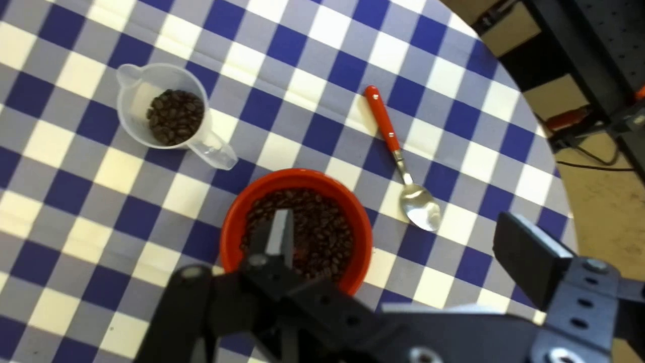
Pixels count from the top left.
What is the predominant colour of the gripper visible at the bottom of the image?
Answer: Black.
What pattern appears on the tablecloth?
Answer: A blue and white checked pattern.
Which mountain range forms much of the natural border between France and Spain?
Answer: The Pyrenees.
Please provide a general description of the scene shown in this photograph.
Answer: The photograph looks down on a table with a cloth, on which there are a reddish-orange bowl and a translucent plastic cup, both containing dark brown beans that resemble coffee beans. A spoon lies on the cloth to the right of the bowl. Parts of a dark robotic gripper extend into the lower portion of the view.
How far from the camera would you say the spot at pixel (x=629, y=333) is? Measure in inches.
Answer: Approx. 4.5 inches.
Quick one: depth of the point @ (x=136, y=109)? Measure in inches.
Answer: Approx. 15.2 inches.
